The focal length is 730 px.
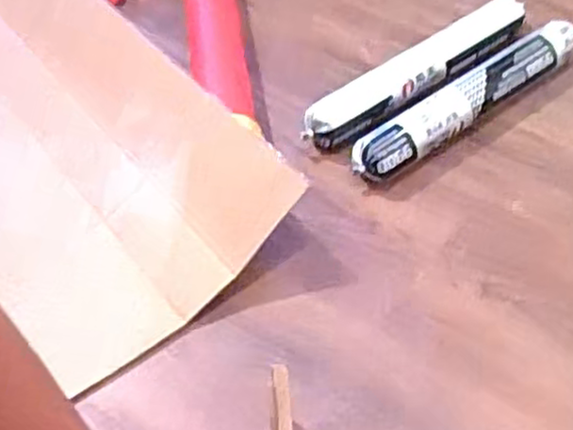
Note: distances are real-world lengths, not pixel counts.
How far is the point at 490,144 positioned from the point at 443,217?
3.91 inches

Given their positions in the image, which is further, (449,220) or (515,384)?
(449,220)

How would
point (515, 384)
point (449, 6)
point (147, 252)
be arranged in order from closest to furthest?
point (515, 384) < point (147, 252) < point (449, 6)

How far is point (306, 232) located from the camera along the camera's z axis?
643mm

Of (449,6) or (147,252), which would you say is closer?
(147,252)

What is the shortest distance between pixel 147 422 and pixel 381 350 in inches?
7.24

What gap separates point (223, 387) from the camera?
0.560m

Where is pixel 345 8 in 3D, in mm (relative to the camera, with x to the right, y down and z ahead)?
(69, -242, 847)

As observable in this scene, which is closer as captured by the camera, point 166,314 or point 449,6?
point 166,314

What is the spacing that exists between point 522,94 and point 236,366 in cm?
38.6

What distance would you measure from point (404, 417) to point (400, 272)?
0.427ft

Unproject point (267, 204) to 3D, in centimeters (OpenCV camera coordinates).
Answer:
(-1.5, -0.9, 59.1)

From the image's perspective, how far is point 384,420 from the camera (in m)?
0.531

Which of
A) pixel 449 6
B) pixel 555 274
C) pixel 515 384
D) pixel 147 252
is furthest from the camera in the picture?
pixel 449 6

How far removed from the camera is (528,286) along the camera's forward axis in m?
0.582

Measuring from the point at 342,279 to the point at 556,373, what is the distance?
186 millimetres

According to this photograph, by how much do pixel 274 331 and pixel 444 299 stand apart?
0.140 meters

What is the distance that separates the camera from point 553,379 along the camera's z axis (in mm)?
524

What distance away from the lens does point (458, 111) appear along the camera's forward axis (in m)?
0.671

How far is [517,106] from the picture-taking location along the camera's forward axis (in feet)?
2.310

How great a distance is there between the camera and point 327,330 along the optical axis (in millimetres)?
585

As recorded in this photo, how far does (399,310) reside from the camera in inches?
23.05

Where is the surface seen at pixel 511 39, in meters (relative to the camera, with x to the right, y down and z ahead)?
(0.230, -0.180, 0.729)
